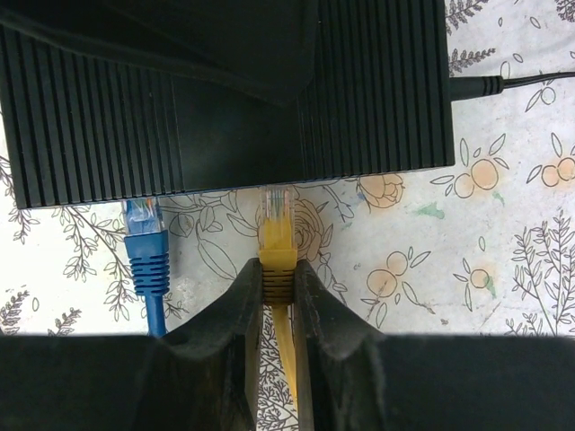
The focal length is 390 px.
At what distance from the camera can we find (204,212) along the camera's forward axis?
0.485 ft

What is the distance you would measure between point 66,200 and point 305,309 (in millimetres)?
80

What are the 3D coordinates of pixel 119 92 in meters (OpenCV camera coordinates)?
(-0.051, -0.037, 0.115)

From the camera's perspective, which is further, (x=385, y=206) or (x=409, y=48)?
(x=385, y=206)

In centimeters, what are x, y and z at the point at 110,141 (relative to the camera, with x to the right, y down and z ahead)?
(-5.3, -2.2, 11.6)

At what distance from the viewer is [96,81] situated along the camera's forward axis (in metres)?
0.12

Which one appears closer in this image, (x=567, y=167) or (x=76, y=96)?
(x=76, y=96)

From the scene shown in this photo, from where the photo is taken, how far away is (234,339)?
0.07 m

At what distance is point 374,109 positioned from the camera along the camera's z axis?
0.13 m

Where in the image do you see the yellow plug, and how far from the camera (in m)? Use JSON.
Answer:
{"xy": [277, 245], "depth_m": 0.134}

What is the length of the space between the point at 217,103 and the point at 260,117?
14mm

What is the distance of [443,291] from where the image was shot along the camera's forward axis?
0.527 feet

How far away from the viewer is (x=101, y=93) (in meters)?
0.12

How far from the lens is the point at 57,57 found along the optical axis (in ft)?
0.37

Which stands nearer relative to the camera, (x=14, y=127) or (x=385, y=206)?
(x=14, y=127)

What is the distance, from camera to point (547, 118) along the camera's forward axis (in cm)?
16.1

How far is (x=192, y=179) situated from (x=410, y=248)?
9.1 cm

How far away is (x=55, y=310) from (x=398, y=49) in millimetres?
153
